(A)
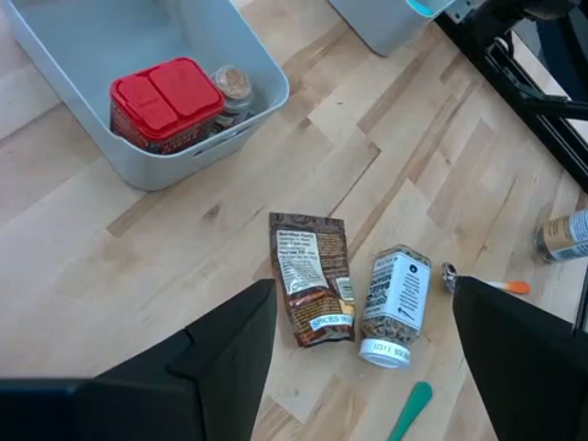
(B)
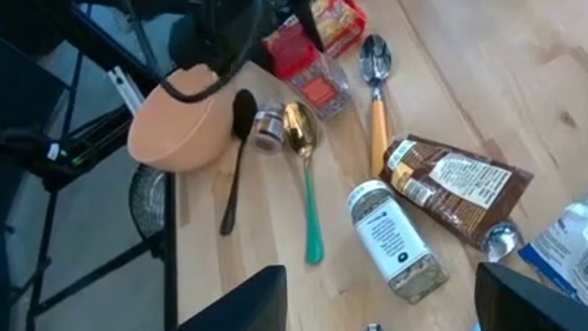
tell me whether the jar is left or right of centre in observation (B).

right

